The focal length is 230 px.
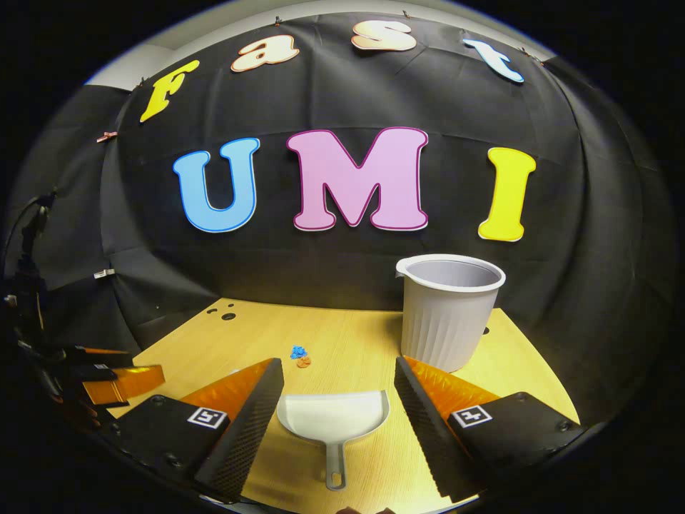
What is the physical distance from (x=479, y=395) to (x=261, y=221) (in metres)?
0.653

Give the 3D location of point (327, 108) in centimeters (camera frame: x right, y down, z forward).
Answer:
(-3.5, -43.5, 47.1)

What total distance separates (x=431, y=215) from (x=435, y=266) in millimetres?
154

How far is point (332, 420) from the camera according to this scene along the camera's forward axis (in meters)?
0.302

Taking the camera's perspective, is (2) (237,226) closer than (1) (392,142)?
No

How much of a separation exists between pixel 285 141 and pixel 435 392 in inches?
25.15

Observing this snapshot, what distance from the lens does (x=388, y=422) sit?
0.955 ft

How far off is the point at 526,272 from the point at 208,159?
3.483ft

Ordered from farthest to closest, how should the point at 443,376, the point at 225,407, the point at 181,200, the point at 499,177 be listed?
the point at 181,200, the point at 499,177, the point at 443,376, the point at 225,407

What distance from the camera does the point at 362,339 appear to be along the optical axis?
1.859 feet

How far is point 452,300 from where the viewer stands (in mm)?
346

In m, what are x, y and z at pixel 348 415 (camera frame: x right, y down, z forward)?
(0.012, 0.318, 0.314)

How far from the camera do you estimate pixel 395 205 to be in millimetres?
557

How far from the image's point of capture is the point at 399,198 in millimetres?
548

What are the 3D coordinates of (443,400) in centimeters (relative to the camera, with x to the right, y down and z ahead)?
(4.9, 7.8, 8.1)

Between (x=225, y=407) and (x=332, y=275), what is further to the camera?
(x=332, y=275)

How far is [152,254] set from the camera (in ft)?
2.198

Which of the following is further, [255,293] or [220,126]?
[255,293]

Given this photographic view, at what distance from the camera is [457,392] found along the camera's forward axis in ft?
0.280

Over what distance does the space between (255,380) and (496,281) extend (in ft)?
1.463

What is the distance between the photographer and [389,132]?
0.481m

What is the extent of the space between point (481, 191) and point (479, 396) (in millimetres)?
592

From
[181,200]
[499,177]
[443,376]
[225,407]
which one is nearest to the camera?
[225,407]
